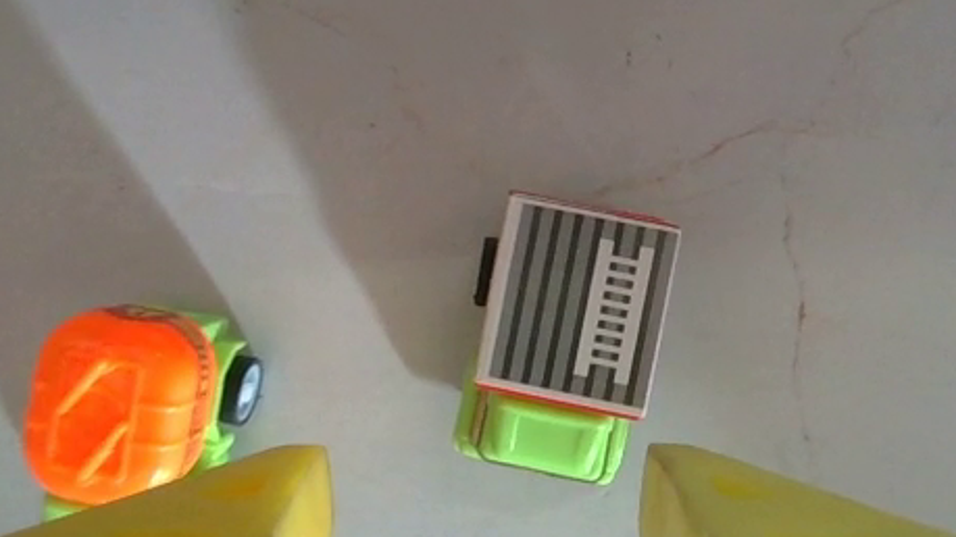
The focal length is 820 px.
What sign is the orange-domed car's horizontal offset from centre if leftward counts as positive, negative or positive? positive
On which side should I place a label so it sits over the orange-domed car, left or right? left
